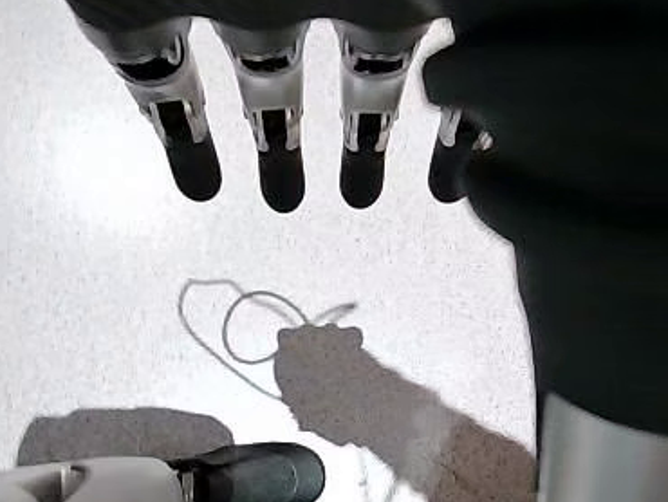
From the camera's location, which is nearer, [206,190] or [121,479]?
[206,190]

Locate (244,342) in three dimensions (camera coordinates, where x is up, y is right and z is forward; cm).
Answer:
(-8.8, -8.7, 53.6)

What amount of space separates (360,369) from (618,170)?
49.6cm

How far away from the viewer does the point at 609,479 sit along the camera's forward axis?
0.076 m

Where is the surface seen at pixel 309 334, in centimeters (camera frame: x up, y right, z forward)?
(-8.2, -2.4, 54.6)

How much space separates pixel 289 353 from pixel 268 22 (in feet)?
1.529

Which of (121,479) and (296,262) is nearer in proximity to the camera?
(121,479)

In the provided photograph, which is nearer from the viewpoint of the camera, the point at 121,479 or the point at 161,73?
the point at 161,73

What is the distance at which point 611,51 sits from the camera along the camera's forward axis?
2.19 inches

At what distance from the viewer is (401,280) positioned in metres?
0.573

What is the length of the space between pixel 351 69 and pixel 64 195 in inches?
19.15

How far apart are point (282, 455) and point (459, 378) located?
0.189 m

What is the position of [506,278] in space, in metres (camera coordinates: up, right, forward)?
(-0.030, 0.172, 0.586)

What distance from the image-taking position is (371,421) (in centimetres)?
52.6

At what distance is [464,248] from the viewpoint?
59.1 cm

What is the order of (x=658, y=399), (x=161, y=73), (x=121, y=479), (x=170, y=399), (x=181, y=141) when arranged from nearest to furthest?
(x=658, y=399)
(x=161, y=73)
(x=181, y=141)
(x=121, y=479)
(x=170, y=399)

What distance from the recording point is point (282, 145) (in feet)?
0.611

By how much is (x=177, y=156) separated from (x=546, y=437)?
12.6 cm

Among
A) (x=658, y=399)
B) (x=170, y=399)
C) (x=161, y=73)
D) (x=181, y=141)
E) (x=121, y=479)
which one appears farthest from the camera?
(x=170, y=399)

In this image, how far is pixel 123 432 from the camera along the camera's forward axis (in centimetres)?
49.4

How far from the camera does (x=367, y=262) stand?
1.888 ft

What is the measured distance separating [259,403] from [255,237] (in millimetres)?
166

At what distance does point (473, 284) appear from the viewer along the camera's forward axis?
0.580 metres
